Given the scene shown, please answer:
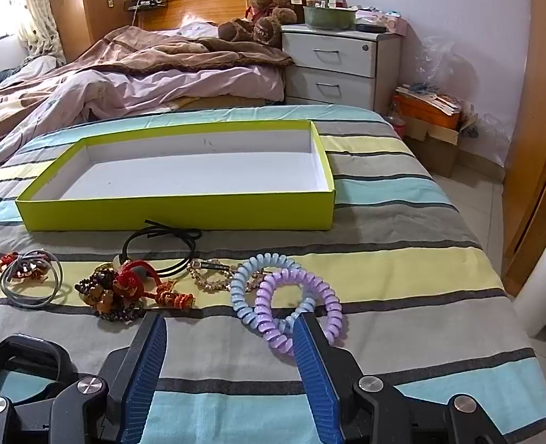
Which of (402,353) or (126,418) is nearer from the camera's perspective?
(126,418)

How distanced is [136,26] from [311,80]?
152.0cm

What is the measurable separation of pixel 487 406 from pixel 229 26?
1535 mm

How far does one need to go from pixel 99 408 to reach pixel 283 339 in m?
0.117

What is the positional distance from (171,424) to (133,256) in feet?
0.445

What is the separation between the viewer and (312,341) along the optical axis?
3.88 inches

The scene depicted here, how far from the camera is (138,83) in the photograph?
92.0cm

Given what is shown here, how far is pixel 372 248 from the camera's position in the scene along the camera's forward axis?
0.773 ft

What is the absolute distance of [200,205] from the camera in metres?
0.235

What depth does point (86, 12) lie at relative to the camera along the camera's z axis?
5.684ft

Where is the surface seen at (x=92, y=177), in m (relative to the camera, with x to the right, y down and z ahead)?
(-0.200, -0.052, 0.330)

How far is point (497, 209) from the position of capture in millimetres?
1193

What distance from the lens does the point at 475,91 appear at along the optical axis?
1.247 meters

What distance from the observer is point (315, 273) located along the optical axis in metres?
0.218

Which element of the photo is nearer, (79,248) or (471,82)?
(79,248)

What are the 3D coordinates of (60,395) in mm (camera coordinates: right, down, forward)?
(-51, 43, 61)

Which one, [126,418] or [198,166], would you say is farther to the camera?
[198,166]
